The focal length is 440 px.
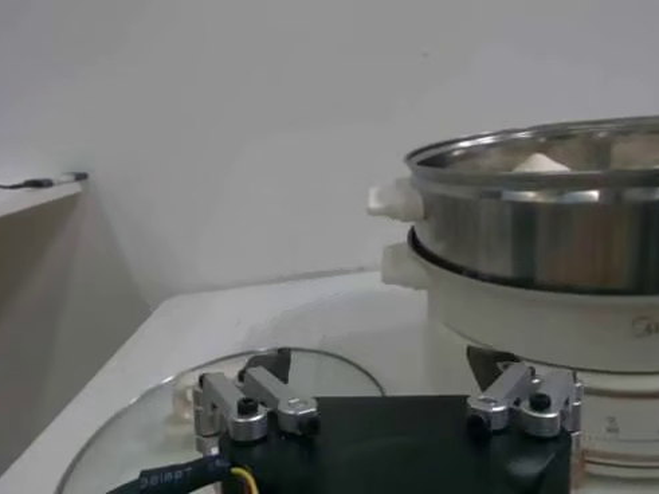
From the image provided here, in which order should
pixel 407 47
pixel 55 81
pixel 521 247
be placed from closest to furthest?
pixel 521 247 < pixel 407 47 < pixel 55 81

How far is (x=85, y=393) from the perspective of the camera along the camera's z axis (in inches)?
20.25

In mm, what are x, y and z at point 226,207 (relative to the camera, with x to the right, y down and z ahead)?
(-166, -64, 727)

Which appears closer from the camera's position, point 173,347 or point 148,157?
point 173,347

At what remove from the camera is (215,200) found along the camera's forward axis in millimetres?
725

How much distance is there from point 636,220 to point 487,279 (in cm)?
9.4

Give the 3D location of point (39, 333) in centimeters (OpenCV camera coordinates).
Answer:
(-51.9, 15.5, 81.7)

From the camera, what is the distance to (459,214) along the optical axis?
0.299m

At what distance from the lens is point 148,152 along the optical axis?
0.707 m

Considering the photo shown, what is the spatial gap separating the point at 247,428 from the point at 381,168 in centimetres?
58.4

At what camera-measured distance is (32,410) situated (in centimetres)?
87.2

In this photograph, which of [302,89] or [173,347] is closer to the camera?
[173,347]

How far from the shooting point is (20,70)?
0.681m

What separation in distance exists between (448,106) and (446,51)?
0.077 m

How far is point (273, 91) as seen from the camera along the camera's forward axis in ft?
2.188

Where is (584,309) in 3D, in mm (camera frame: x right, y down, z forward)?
(156, 38, 258)

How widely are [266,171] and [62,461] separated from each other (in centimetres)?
45.3

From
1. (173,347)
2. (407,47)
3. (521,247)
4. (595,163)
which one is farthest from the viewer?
(407,47)

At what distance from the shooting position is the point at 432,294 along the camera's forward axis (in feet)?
1.193

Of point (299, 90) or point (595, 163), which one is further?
point (299, 90)

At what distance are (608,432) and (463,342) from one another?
0.364 feet

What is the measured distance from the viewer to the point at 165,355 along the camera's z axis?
57.3 cm

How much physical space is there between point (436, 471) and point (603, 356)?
197 millimetres
